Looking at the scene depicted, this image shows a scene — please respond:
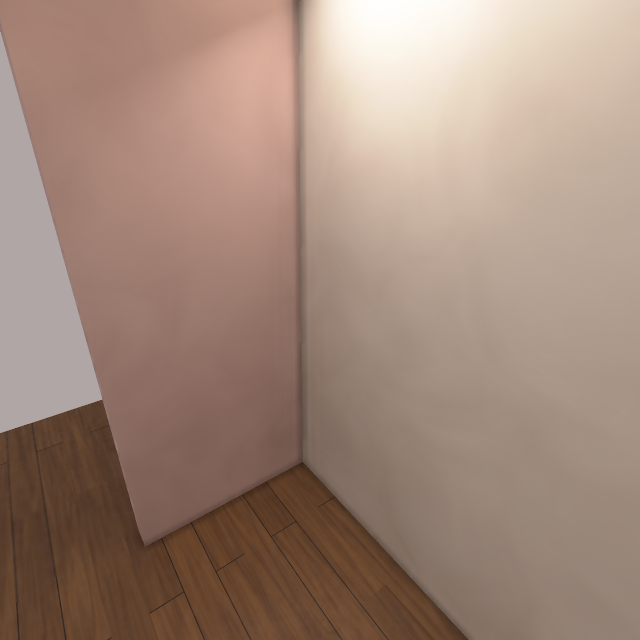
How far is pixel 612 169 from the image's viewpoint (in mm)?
741

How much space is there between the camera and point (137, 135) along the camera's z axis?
3.802ft

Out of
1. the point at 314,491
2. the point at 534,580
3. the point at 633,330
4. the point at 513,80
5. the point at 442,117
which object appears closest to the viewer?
the point at 633,330

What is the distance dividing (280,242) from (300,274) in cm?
17.8

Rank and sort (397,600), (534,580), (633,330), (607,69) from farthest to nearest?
(397,600)
(534,580)
(633,330)
(607,69)

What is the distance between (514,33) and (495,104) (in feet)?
0.418

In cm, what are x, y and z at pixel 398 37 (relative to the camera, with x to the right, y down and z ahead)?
(20.2, -72.7, 103.2)

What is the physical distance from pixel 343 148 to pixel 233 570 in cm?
166.4

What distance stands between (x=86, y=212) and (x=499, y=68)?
1.117 meters

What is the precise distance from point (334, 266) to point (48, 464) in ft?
6.187

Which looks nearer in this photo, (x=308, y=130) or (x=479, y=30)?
(x=479, y=30)

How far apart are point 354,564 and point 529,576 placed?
74.8 cm

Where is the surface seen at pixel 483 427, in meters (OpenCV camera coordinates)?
(0.461, 0.303, 1.130)

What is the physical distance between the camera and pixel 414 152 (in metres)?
1.082

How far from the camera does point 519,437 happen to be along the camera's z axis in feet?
3.426

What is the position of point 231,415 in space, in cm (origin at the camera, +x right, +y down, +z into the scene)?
(-38.5, 41.6, 174.6)

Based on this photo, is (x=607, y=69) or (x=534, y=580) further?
(x=534, y=580)

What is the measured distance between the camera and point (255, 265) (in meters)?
1.550

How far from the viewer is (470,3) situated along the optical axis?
2.848 ft

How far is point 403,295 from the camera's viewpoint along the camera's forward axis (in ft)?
4.098

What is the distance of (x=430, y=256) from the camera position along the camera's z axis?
112.7 cm

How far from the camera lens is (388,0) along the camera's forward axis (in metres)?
1.028

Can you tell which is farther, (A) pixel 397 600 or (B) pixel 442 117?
(A) pixel 397 600
